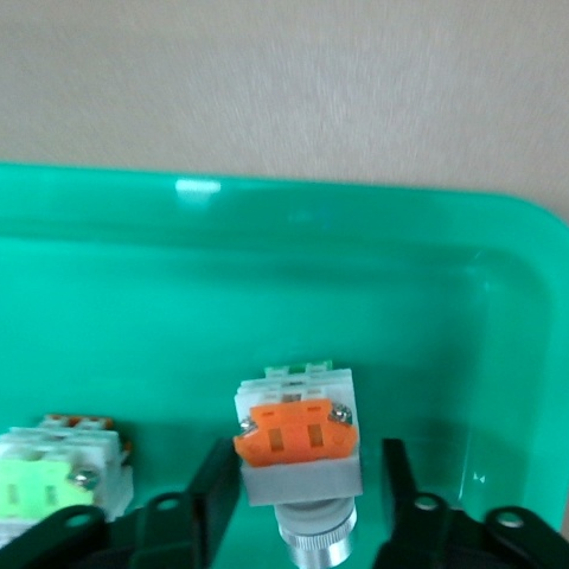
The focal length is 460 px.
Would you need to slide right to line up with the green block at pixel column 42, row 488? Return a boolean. false
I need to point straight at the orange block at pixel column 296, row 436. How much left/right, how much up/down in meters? left by 0.002 m, then up by 0.020 m
